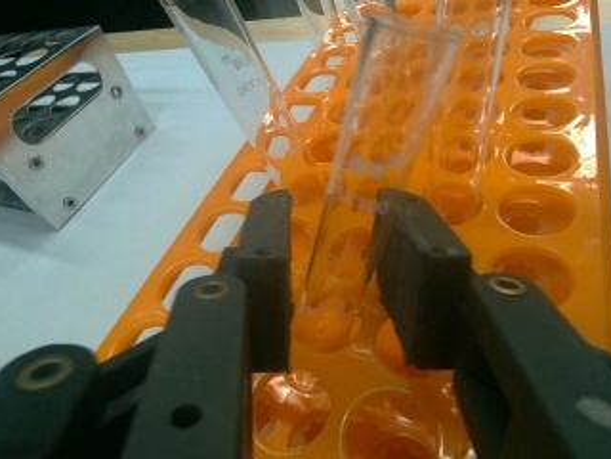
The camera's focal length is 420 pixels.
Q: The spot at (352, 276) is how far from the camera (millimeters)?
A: Approximately 91 mm
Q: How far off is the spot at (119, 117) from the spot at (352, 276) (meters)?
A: Approximately 0.235 m
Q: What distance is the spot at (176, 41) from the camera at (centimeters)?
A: Approximately 46.5 cm
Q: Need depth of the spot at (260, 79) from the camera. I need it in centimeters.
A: Approximately 11.3 cm
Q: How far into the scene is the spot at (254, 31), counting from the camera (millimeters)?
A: Approximately 432 mm
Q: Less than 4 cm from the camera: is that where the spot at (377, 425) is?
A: Nope
